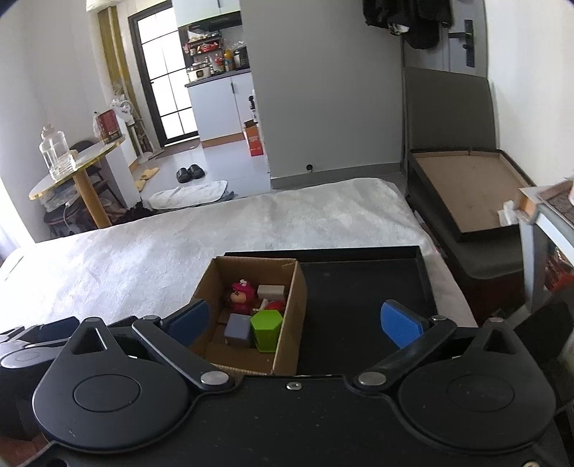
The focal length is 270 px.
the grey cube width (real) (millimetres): 40
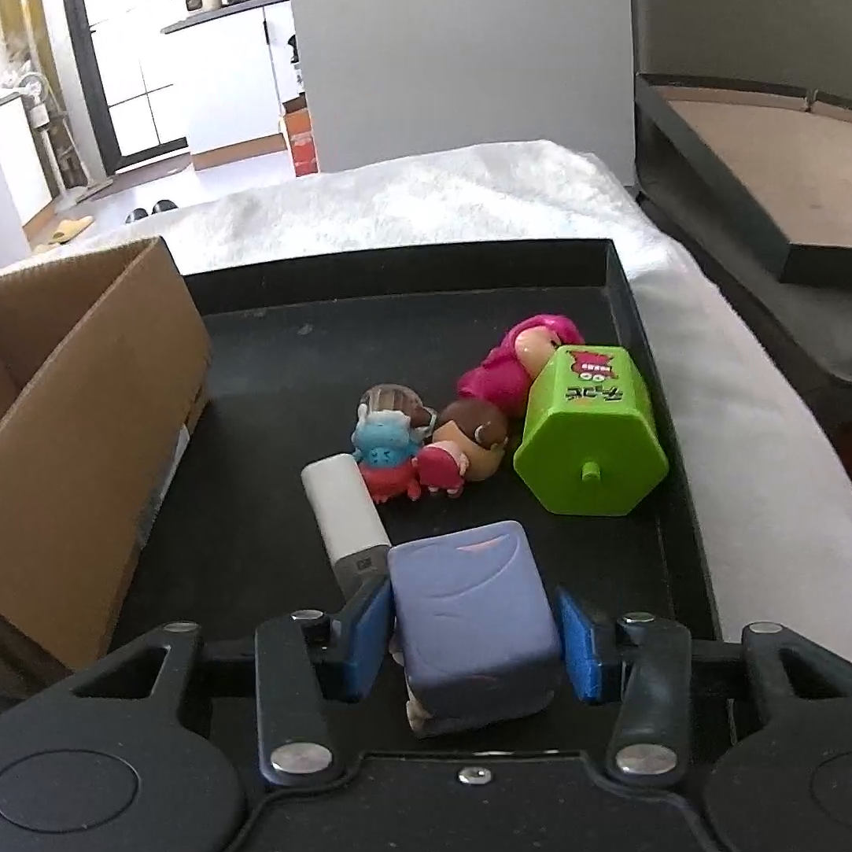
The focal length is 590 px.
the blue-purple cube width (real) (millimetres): 33
